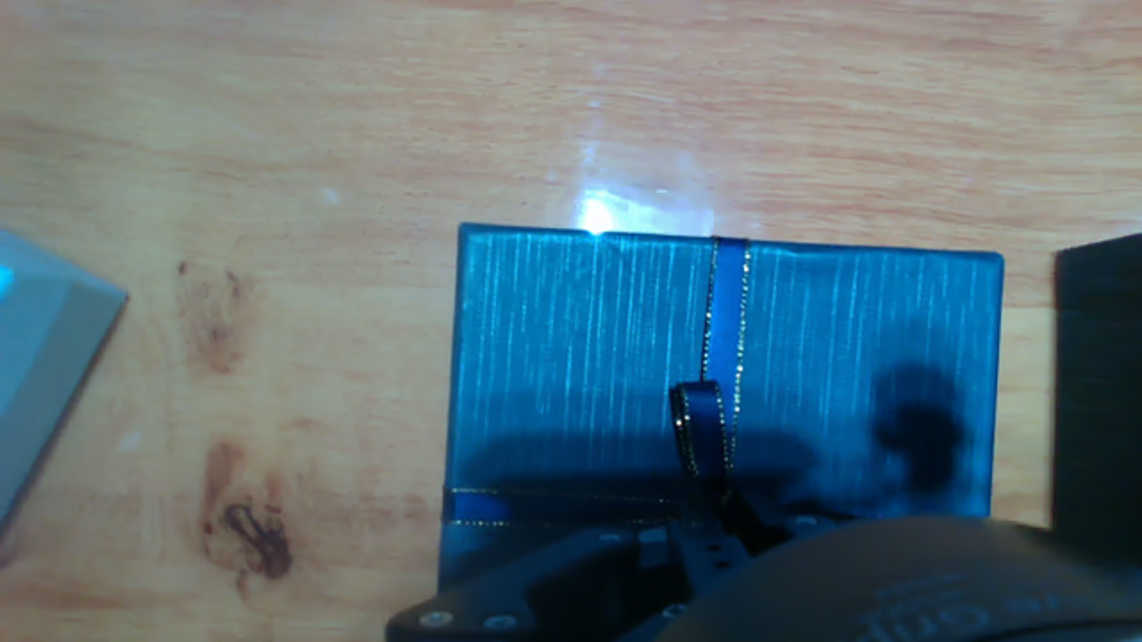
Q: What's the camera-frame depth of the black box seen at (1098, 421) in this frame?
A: 29.9 centimeters
